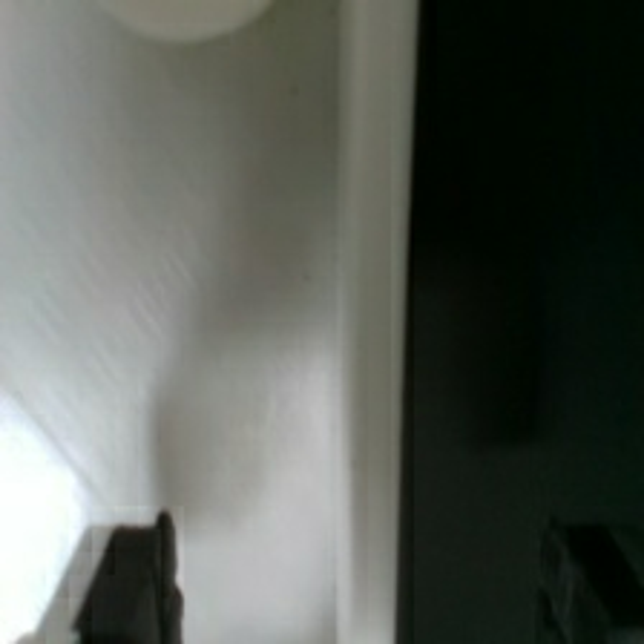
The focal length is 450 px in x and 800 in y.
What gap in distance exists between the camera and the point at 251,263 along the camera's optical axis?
9.0 cm

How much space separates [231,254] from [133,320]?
0.021 m

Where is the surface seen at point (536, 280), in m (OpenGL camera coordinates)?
(0.044, 0.004, -0.095)

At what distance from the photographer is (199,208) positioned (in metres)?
0.087

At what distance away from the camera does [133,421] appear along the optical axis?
95 mm

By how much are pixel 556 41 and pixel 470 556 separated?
2.55 inches

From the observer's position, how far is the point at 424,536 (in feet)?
0.338

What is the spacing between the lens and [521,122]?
0.289 feet

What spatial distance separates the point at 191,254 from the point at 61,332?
0.090ft

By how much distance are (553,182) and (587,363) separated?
0.025 m

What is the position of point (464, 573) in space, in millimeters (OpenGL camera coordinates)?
(32, -34, -107)

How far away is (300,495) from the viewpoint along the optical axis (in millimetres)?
100

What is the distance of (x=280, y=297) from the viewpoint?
91 mm

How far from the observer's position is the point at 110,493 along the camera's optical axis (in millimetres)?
98

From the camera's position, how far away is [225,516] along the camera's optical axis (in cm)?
10.0

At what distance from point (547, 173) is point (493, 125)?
0.013m

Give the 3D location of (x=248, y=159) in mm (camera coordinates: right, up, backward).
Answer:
(-15, 17, -86)

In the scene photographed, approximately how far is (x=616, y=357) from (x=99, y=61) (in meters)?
0.109
